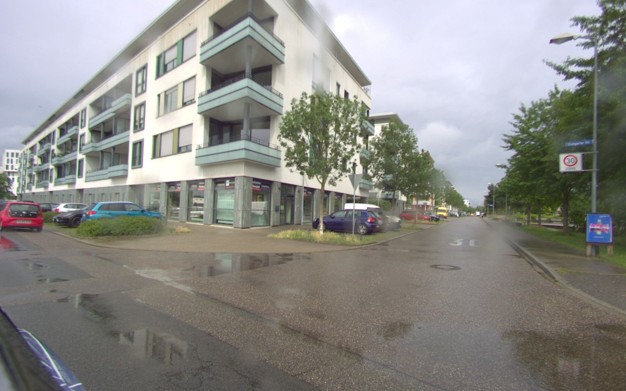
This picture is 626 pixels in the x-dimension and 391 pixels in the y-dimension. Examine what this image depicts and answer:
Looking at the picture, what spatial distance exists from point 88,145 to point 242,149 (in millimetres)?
34866

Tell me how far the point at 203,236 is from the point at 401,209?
49791mm

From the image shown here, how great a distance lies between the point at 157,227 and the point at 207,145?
8985mm

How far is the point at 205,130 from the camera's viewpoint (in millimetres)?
23128

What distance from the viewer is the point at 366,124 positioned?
1616 cm

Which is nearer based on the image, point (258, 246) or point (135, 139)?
point (258, 246)

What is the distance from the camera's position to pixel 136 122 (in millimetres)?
32360

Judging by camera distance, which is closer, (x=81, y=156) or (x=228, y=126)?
(x=228, y=126)

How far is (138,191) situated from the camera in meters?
33.3

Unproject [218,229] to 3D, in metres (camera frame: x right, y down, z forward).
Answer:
(-5.76, 2.03, 19.80)

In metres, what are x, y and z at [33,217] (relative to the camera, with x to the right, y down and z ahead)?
(-13.04, 1.01, 15.12)

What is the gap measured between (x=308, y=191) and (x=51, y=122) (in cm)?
6905

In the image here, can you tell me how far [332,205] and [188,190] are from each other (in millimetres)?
13403

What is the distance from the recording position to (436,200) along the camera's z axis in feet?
187

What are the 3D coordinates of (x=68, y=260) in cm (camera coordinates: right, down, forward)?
(-642, 166, 850)

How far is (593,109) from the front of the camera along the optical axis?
39.6 feet

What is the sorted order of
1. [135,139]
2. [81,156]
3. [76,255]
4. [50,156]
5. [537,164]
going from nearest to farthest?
1. [76,255]
2. [537,164]
3. [135,139]
4. [81,156]
5. [50,156]

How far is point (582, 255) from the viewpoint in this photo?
11132 millimetres

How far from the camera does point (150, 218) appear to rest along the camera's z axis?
59.7 ft

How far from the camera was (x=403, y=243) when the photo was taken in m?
16.1

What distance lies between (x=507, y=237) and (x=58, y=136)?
236 feet

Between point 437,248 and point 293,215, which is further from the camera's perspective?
point 293,215

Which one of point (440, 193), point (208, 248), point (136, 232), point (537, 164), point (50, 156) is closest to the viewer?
point (208, 248)
